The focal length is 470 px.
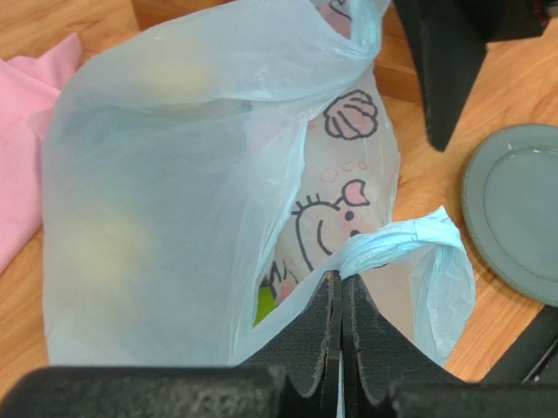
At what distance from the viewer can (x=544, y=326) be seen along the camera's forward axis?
45.3 centimetres

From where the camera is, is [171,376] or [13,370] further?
[13,370]

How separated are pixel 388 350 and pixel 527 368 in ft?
1.44

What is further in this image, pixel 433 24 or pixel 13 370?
pixel 13 370

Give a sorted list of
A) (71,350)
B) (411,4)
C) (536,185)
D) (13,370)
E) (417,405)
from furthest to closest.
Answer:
1. (536,185)
2. (13,370)
3. (71,350)
4. (411,4)
5. (417,405)

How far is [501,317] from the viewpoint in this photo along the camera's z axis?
45.3cm

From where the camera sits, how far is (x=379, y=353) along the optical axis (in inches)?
3.32

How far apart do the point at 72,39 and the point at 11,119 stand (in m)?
0.10

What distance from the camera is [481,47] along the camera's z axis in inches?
11.18

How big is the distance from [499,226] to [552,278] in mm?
79

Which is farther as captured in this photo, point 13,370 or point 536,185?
point 536,185

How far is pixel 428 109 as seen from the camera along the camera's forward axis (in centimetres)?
26.6

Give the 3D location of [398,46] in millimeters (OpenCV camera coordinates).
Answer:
(150, -203, 575)

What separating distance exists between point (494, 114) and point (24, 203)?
51.6 centimetres

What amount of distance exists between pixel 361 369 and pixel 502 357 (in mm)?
437

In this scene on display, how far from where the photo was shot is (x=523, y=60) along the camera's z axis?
0.59 metres

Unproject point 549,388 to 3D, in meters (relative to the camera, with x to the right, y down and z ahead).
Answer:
(0.020, 0.013, 0.031)

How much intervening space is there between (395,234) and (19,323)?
40.0 cm

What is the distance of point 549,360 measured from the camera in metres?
0.44

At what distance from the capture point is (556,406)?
3.0 cm

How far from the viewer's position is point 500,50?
59.1 cm

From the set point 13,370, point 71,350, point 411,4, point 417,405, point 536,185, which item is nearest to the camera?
point 417,405

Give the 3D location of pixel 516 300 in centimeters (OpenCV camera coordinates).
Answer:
(25.1, 9.7, 46.2)
